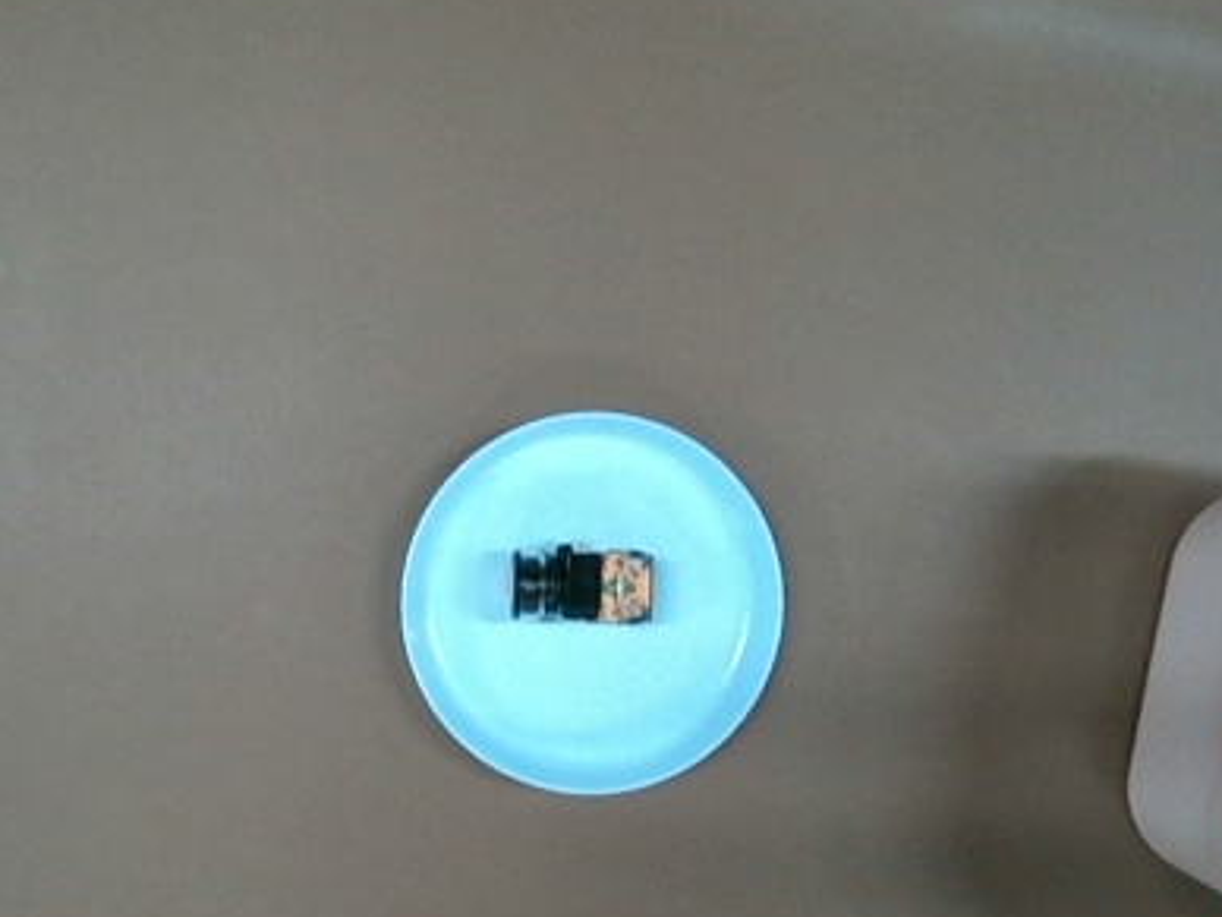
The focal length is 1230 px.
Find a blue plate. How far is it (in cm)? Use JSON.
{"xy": [581, 707], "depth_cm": 61.2}
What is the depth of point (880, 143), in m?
0.602
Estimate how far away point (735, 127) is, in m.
0.599
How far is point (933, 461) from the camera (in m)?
0.613
